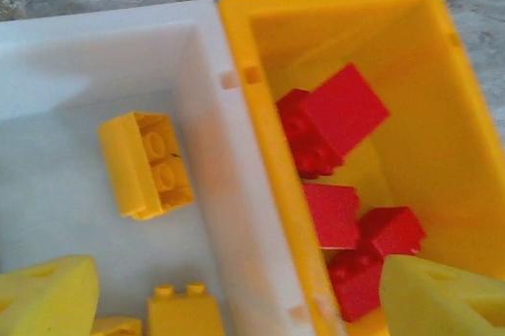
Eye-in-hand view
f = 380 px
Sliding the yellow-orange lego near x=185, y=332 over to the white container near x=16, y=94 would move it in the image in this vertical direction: up.
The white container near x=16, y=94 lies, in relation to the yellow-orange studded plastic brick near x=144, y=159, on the left side of it in the image.
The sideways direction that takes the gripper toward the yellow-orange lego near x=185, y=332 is left.
